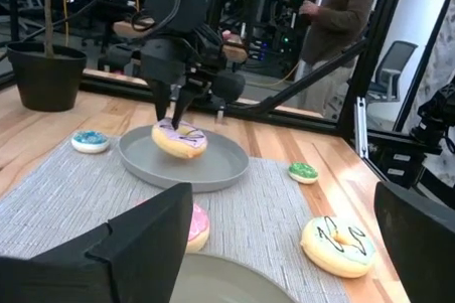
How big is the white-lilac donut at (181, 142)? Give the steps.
Real span ≈ 7.9 cm
Opposite edges: (152, 127), (204, 148)
Apparent span = √((204 - 152)² + (148 - 127)²) = 56 px
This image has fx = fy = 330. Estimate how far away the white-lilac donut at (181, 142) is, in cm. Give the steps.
Distance from the camera = focal length · real span / apparent span = 330 · 7.9 / 56 = 46.6 cm
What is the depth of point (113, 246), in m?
0.06
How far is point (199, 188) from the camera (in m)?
0.42
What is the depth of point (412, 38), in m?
3.38
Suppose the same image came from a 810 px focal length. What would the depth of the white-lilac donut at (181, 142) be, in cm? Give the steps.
Distance from the camera = focal length · real span / apparent span = 810 · 7.9 / 56 = 114.3 cm
